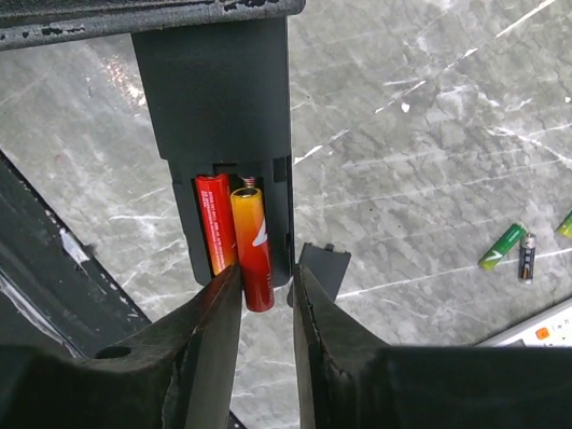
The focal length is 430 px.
front-most of the orange cylindrical battery at (253, 244), the spot at (409, 315) = The orange cylindrical battery at (253, 244).
the spot at (314, 289) observed depth = 11.5 centimeters.
the spot at (507, 274) camera depth = 35.6 centimeters.
the spot at (139, 362) range from camera = 6.4 centimeters.
Euclidean distance the spot at (229, 255) to the spot at (501, 281) = 29.9 centimeters.
the spot at (229, 255) z distance from camera = 14.0 centimeters.
